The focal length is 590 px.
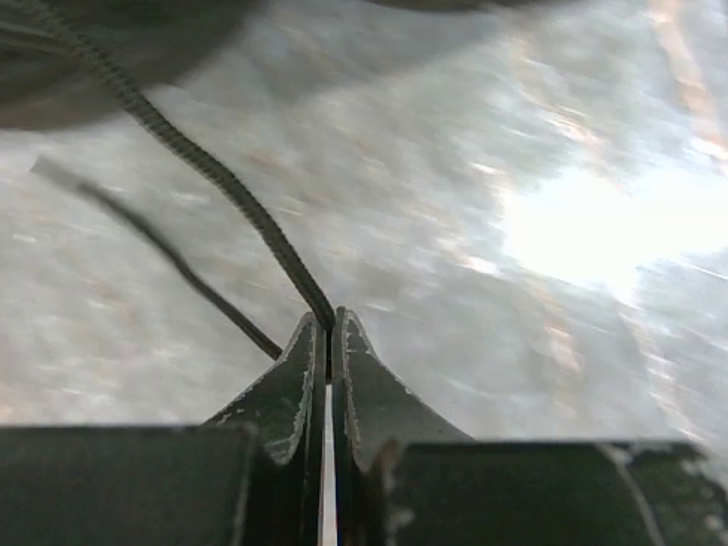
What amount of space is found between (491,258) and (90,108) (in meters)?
0.145

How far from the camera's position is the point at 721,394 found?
19.3cm

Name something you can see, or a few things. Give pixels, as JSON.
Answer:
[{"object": "thin black lace", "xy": [196, 160]}]

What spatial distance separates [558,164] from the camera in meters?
0.184

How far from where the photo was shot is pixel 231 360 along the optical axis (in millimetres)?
218

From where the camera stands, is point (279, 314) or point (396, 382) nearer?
point (396, 382)

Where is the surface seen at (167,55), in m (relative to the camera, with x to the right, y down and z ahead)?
(-0.061, -0.068, 0.177)

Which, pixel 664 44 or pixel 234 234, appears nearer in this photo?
pixel 664 44

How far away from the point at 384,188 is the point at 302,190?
28mm

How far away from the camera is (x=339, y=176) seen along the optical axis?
196mm

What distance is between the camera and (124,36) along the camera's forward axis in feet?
0.511

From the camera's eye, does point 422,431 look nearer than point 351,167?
Yes

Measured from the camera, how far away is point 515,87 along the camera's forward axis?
18.1 centimetres

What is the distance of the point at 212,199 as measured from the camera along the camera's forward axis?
20.5 centimetres

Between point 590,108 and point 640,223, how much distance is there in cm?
3.9

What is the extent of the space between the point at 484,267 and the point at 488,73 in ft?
0.203

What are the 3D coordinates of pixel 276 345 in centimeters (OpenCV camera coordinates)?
(-3.2, 2.6, 21.4)

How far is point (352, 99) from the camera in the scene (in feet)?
0.621
